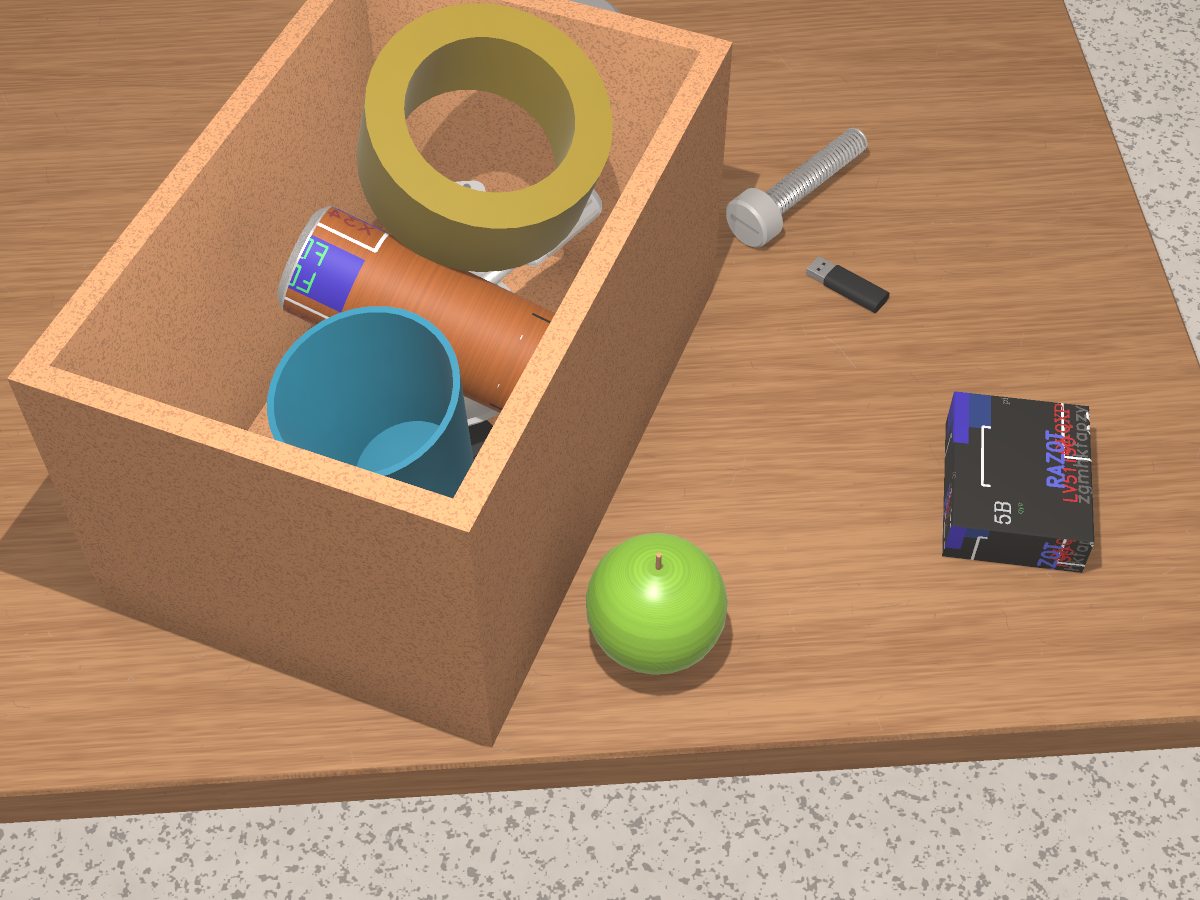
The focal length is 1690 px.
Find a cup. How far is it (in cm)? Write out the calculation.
Location: (376, 398)
Edge pixels: (283, 356), (466, 416)
Span in the image = sqrt((466 - 283)^2 + (416 - 356)^2) = 193 px
Actual span ≈ 8.4 cm
Distance = focal length * actual span / span in the image = 1690 * 8.4 / 193 = 73.6 cm
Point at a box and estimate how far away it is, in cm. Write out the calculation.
Location: (1018, 482)
Edge pixels: (944, 474), (1091, 490)
Span in the image = sqrt((1091 - 944)^2 + (490 - 474)^2) = 148 px
Actual span ≈ 7.0 cm
Distance = focal length * actual span / span in the image = 1690 * 7.0 / 148 = 79.9 cm
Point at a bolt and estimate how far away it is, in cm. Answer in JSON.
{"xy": [769, 206], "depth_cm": 92.6}
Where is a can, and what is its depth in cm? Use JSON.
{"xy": [410, 281], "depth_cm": 75.7}
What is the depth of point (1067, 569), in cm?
81.2
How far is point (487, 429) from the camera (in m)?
0.819
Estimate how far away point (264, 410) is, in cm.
87.1
